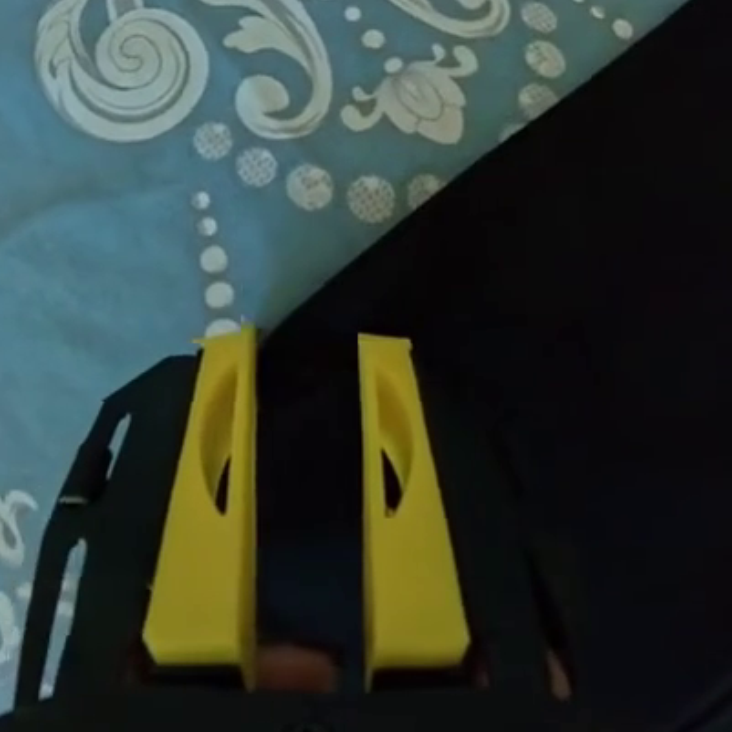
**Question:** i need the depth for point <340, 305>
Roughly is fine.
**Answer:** 22 cm.

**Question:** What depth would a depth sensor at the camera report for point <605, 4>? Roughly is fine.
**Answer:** 21 cm.

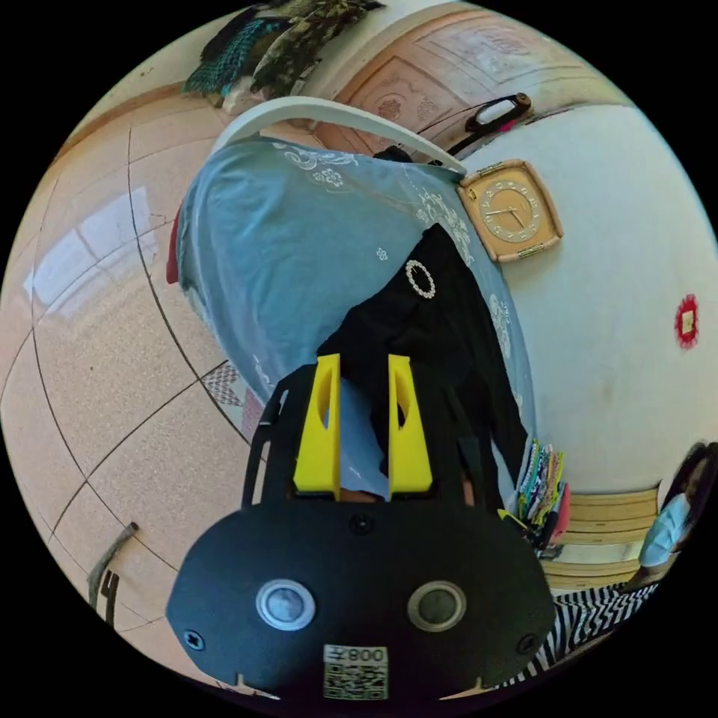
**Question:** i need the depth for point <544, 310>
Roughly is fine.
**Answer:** 86 cm.

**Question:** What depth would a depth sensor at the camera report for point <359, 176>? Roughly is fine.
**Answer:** 35 cm.

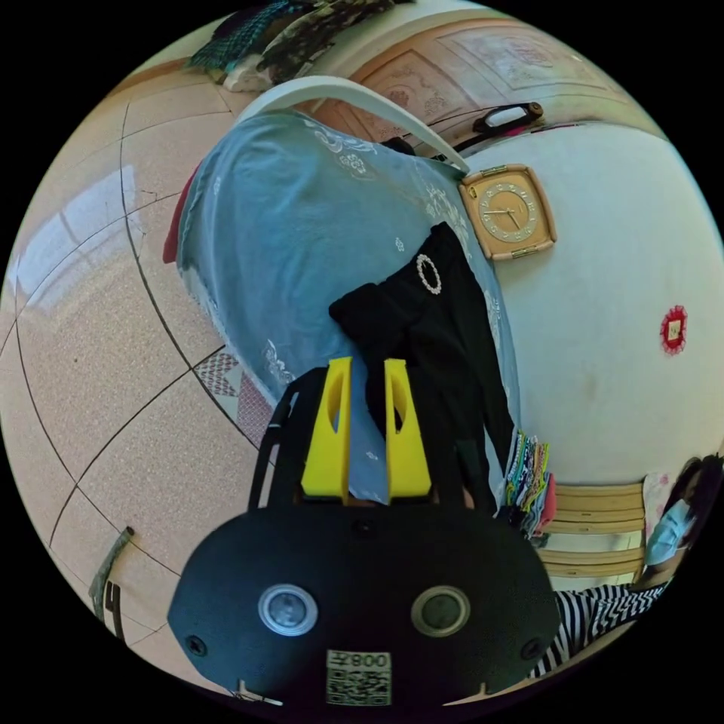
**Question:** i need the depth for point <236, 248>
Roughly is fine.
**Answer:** 23 cm.

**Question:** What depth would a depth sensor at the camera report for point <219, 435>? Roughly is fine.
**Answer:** 68 cm.

